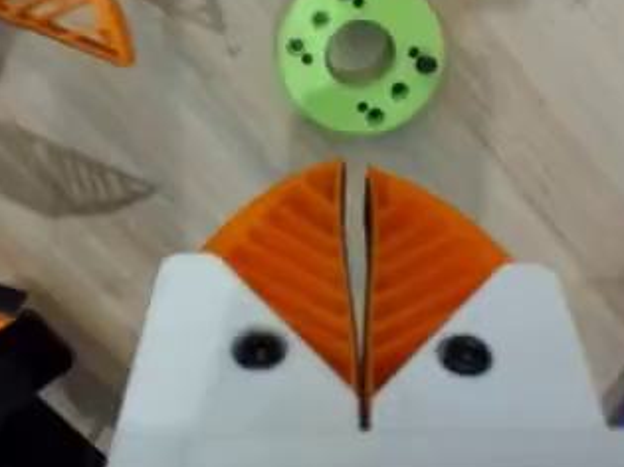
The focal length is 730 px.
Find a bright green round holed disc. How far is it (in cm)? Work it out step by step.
Pixel: (361, 107)
Edge pixels: (278, 51), (442, 51)
Size in pixels = 442 − 278 = 164 px
Actual size ≈ 8.7 cm
Distance = focal length × actual size / size in pixels = 730 × 8.7 / 164 = 38.7 cm
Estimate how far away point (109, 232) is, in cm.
42.8
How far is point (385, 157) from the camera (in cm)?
41.8
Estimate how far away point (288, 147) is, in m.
0.41
